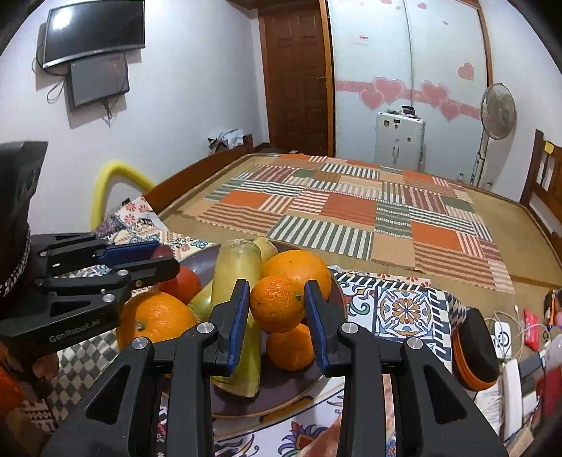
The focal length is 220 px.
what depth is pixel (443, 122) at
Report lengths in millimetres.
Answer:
1331 mm
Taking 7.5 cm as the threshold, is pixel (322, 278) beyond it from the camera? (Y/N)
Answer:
Y
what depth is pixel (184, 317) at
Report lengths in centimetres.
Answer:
12.8 cm
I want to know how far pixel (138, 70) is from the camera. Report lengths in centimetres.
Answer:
92.8 cm
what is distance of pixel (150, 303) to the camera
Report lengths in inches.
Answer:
4.8 in
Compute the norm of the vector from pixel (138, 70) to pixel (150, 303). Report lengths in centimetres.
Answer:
160.4 cm
